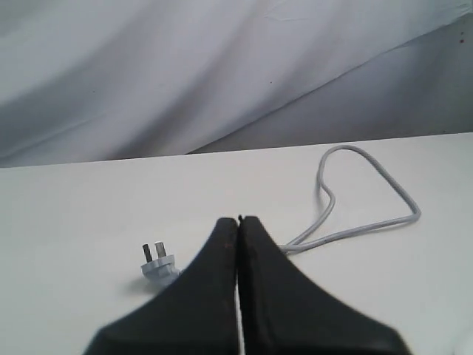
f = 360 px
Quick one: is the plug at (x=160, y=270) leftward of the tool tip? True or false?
true
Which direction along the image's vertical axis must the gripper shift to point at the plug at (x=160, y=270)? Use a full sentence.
To aim directly at the plug at (x=160, y=270), the end effector must shift, in its own camera frame, down.
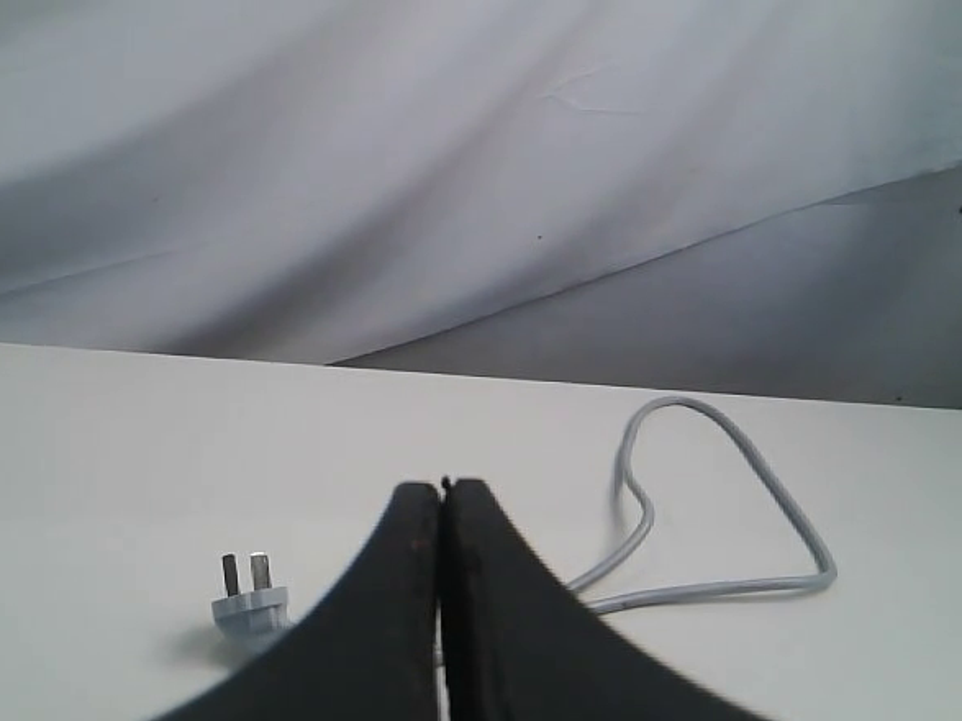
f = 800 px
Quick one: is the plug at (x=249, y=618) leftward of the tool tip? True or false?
true
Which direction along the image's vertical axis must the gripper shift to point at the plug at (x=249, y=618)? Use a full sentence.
To aim directly at the plug at (x=249, y=618), the end effector must shift, in its own camera frame, down.
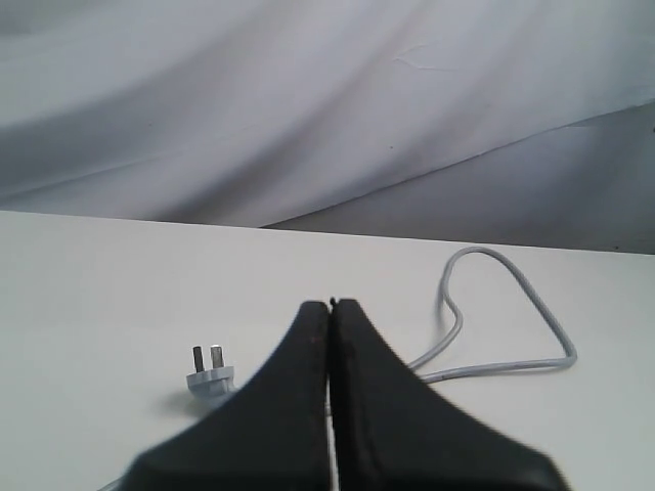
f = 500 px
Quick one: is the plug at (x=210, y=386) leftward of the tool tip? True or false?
true
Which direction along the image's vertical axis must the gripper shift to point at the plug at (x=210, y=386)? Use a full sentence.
To aim directly at the plug at (x=210, y=386), the end effector must shift, in its own camera frame, down.
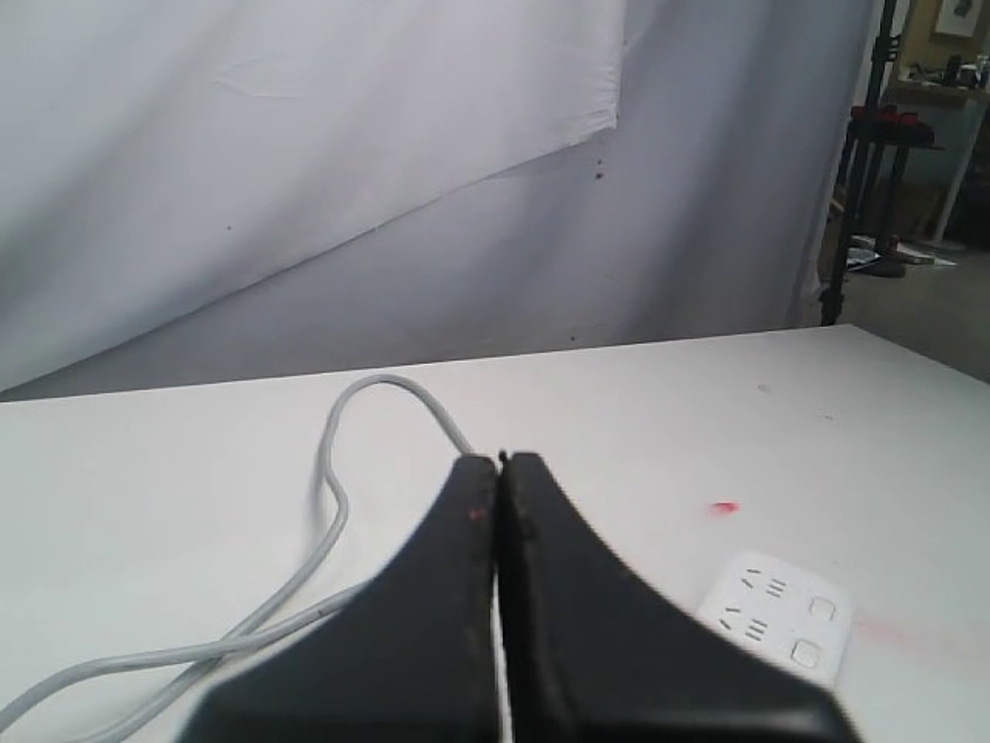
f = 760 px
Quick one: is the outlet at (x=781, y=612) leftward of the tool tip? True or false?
false
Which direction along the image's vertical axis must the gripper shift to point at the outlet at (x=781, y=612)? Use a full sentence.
To aim directly at the outlet at (x=781, y=612), the end effector must shift, in its own camera frame, down.
